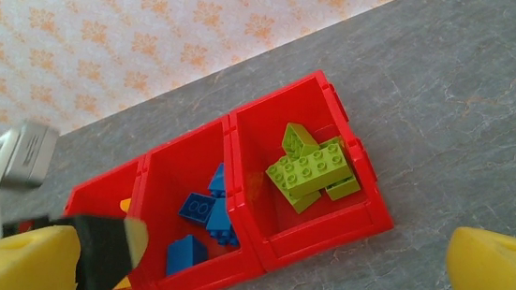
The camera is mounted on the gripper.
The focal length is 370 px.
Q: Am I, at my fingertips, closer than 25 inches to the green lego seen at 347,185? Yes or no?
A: yes
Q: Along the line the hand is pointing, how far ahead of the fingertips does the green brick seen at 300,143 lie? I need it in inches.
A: 11.0 inches
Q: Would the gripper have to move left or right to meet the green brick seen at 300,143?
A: right
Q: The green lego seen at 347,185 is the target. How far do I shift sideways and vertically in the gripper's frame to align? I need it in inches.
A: right: 3.3 inches; down: 6.1 inches
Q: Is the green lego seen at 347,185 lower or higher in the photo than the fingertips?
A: higher
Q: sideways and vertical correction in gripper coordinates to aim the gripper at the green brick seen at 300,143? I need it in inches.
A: right: 1.6 inches; down: 5.6 inches
